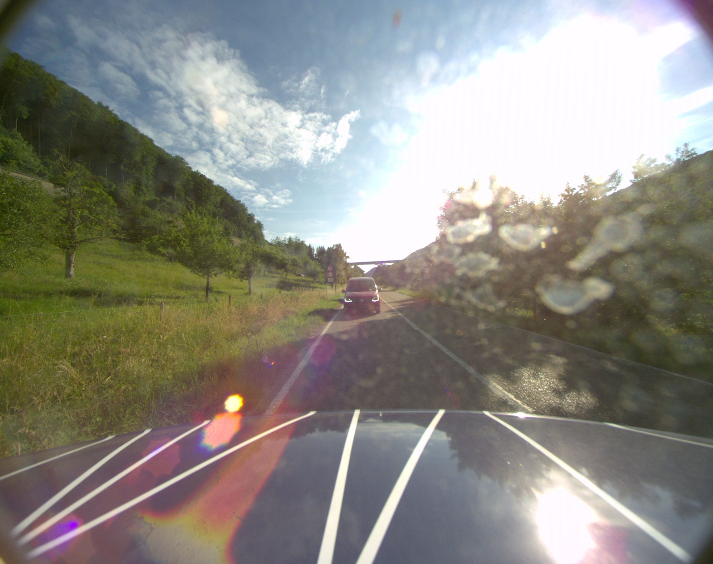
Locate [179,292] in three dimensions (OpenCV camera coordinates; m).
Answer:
(-11.48, 0.49, 16.09)

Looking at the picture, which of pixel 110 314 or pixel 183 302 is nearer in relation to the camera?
pixel 110 314

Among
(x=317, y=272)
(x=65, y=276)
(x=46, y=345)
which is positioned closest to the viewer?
(x=46, y=345)

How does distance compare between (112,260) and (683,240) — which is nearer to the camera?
(683,240)

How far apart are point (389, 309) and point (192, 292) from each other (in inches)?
593

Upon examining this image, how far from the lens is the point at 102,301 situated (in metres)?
11.7

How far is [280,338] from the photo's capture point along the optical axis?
7.11 metres

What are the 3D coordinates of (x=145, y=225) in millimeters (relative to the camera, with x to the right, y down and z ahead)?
(-35132, -9721, 41489)

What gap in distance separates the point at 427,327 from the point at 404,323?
1.14 meters

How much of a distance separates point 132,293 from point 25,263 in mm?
7791

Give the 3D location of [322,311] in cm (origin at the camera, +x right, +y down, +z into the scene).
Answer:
(-185, 139, 1306)

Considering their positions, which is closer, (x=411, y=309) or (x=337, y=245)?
(x=411, y=309)

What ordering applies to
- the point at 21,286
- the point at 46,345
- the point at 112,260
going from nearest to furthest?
the point at 46,345 → the point at 21,286 → the point at 112,260

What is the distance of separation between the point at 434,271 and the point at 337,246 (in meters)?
33.0

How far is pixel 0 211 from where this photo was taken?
22.8 ft

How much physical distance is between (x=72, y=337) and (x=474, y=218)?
16307 millimetres

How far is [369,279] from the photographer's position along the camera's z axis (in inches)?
560

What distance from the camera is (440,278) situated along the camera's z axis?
19.3 metres

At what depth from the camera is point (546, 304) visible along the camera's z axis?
9.45 meters

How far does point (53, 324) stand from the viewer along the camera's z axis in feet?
22.1

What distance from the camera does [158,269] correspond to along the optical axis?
2663cm

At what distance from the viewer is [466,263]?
14440 mm

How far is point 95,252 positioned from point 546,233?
42.5m
